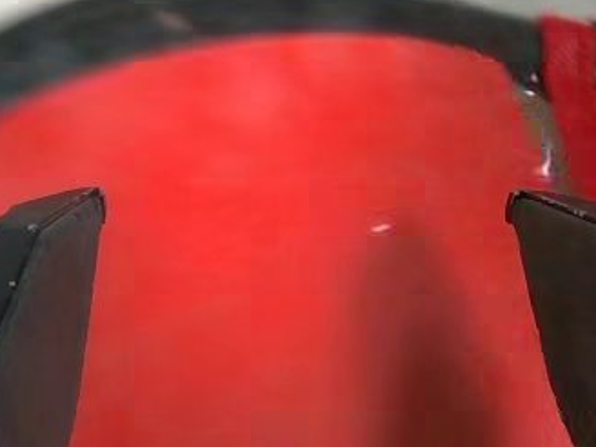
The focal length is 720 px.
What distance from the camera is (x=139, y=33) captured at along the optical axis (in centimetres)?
15.8

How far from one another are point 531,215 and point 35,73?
0.110m

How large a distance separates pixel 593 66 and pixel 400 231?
0.054m

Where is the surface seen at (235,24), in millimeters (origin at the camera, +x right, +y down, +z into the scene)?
(-14, -44, 157)

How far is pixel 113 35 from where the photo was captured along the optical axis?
158mm

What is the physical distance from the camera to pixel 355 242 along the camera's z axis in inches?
5.03

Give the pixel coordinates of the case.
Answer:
[268,106]

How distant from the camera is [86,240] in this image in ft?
0.299

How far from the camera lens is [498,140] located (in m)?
0.143

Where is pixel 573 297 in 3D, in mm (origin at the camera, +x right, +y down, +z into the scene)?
(32, 9, 88)

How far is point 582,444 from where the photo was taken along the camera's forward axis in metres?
0.087

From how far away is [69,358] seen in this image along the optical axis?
83 mm

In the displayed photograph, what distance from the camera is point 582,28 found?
14.8 cm
